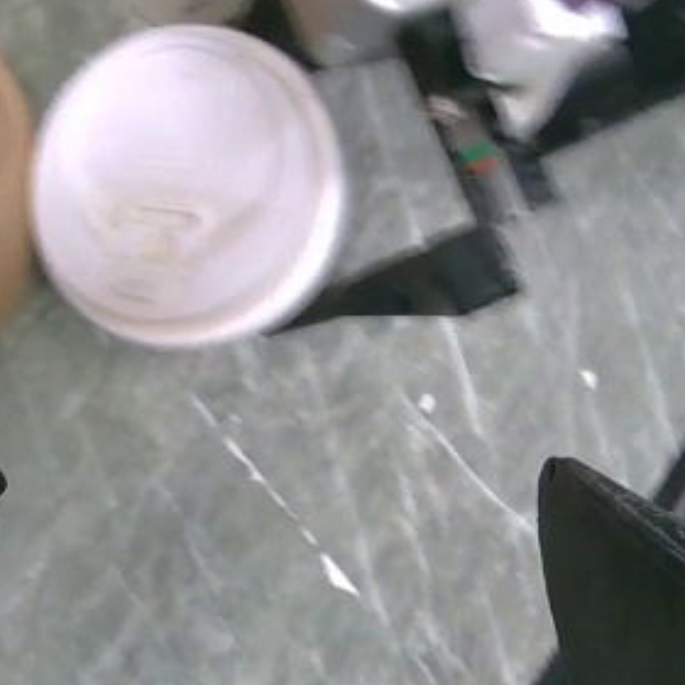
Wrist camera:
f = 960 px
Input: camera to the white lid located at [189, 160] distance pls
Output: roughly 0.257 metres
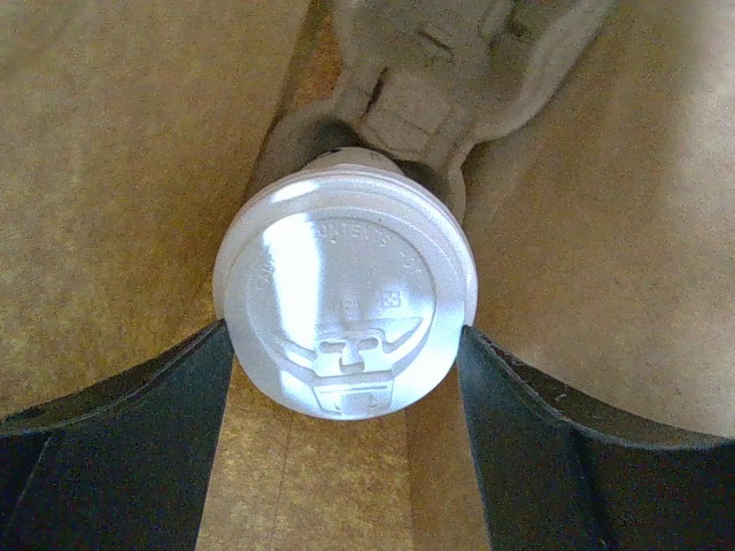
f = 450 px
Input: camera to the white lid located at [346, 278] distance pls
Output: roughly 0.136 metres
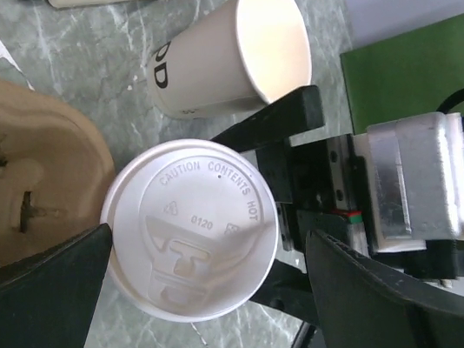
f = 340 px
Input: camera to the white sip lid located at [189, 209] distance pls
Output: roughly 0.163 metres
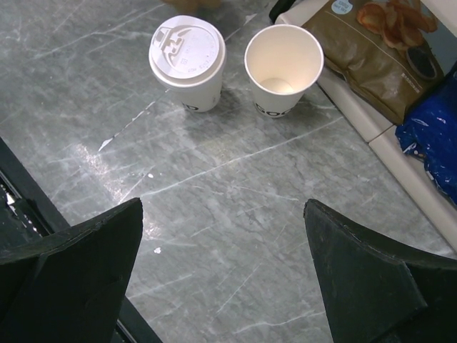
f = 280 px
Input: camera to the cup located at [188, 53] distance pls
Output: roughly 0.315 metres
